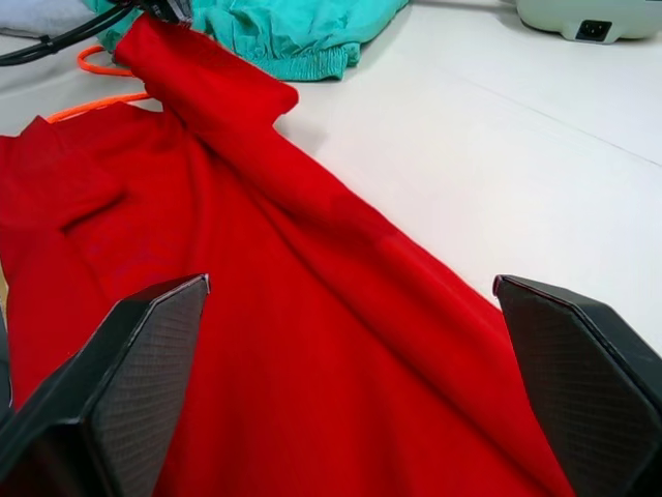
[request] What is the distance between the camera and the spot at (630, 342) (centimeters)?
[reply] 6.4 centimeters.
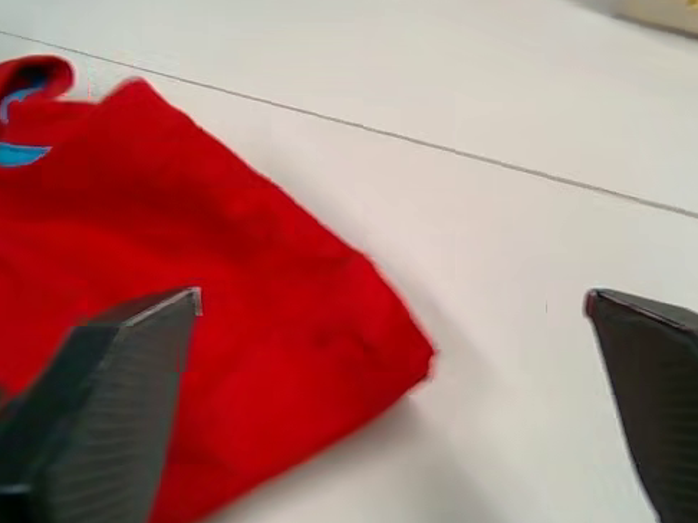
[request] What is the distance between the camera and the spot at (101, 375) (centimeters)?
[reply] 6.6 centimeters.
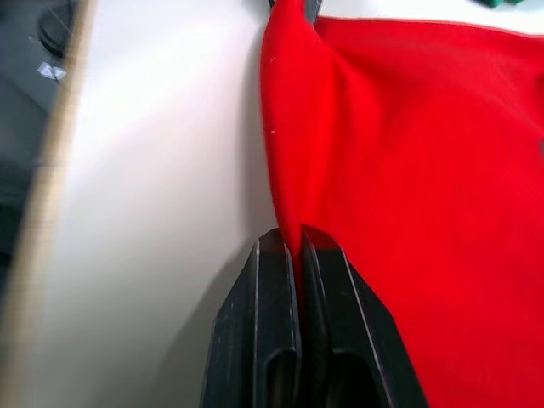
[request] What is the distance between the camera and the spot at (270, 233) (centimeters)?
[reply] 8.4 centimeters.
